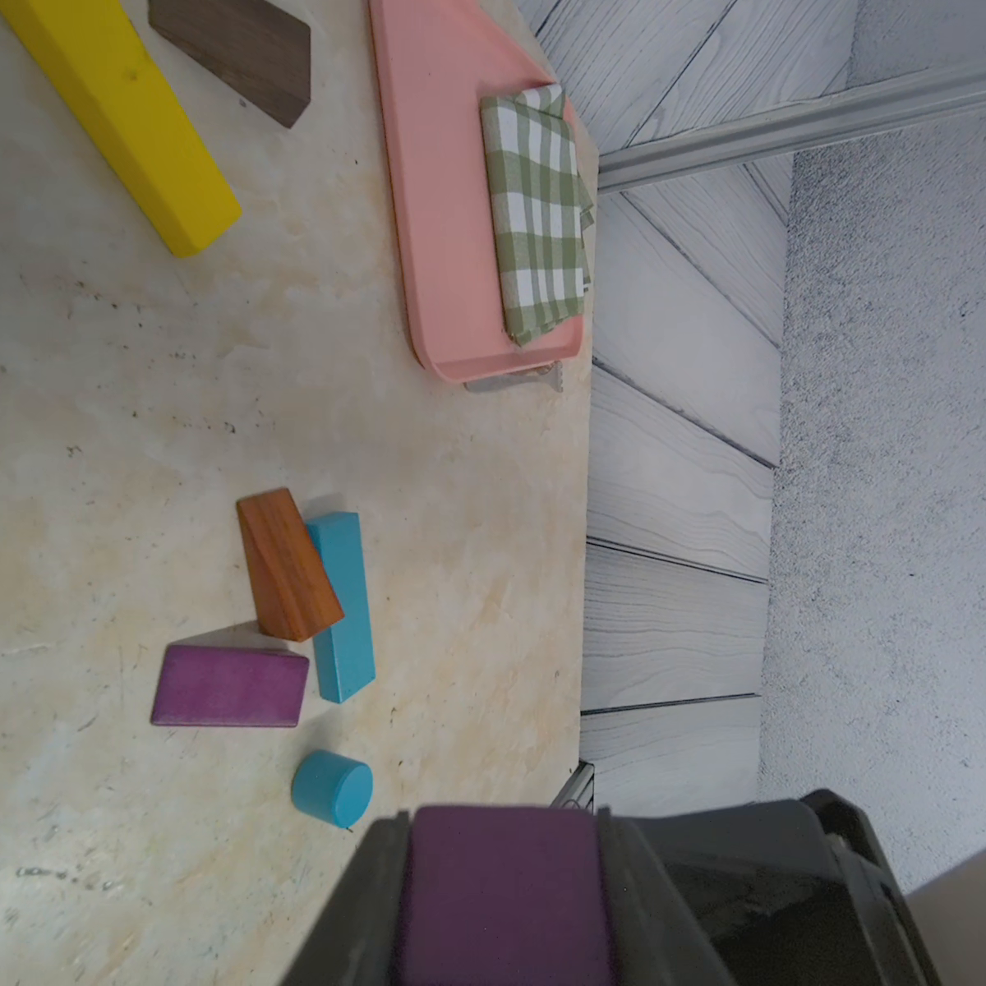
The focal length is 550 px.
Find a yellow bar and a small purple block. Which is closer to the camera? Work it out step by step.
Yellow bar: pixel (80, 39), depth: about 16.7 cm
Small purple block: pixel (223, 686), depth: about 22.7 cm
Comparison: 16.7 < 22.7
Closer to the camera: yellow bar
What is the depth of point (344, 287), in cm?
29.7
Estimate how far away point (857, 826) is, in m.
0.144
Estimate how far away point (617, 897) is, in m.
0.073
